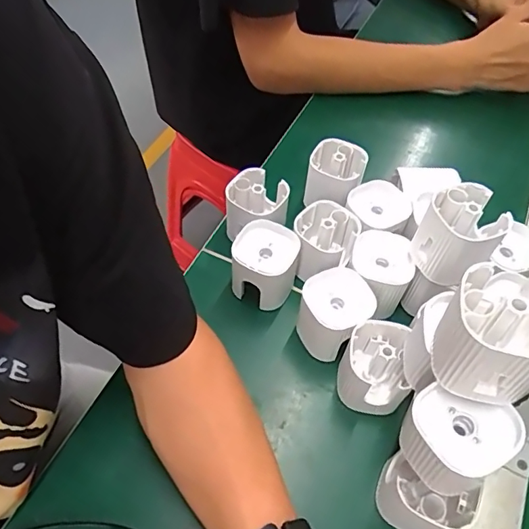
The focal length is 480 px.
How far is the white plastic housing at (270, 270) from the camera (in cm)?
44.2
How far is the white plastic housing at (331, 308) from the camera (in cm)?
41.0
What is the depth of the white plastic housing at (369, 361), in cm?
38.5
